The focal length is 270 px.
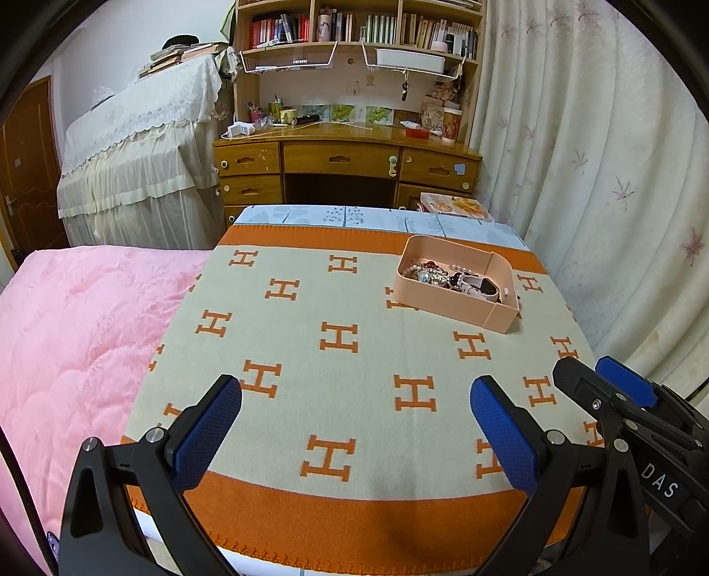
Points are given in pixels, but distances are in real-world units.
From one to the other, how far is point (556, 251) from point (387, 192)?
82.2cm

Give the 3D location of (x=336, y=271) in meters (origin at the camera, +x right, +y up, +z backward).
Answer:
(-0.026, 0.045, -0.425)

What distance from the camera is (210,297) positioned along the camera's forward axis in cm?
37.2

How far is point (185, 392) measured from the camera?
261 mm

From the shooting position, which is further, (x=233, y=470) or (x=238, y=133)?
(x=238, y=133)

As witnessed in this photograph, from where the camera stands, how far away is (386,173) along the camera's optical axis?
41.00 inches

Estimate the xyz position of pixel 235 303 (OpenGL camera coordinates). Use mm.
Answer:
(-169, -4, -367)

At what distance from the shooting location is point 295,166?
105.1 centimetres

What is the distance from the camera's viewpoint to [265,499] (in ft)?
0.63

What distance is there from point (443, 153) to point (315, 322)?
37.96 inches

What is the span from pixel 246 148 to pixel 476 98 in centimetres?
108.4

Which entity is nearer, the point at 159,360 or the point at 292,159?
the point at 159,360

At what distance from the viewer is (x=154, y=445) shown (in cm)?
5.8

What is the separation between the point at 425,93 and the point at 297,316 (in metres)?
1.49

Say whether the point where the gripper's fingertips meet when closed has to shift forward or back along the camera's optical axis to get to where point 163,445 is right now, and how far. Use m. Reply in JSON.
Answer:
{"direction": "back", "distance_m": 0.071}

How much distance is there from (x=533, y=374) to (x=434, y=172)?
0.96m

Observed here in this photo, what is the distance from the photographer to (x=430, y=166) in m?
1.00

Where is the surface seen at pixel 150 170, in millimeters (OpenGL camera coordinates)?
(-991, 636, -942)

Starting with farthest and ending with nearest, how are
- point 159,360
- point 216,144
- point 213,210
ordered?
point 213,210
point 216,144
point 159,360

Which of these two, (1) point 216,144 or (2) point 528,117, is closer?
(2) point 528,117

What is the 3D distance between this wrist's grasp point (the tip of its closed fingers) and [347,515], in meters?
0.17

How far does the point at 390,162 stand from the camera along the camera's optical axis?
1009 millimetres

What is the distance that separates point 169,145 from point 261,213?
0.89 m

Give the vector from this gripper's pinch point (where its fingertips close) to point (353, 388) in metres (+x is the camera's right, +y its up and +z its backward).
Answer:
(0.001, -0.060, -0.155)

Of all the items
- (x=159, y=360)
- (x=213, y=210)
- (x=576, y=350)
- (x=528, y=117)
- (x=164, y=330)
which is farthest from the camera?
(x=213, y=210)

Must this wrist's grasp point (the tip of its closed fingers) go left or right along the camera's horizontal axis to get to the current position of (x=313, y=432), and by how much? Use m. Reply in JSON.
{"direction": "left", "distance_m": 0.040}

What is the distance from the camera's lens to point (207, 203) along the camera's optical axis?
1172mm
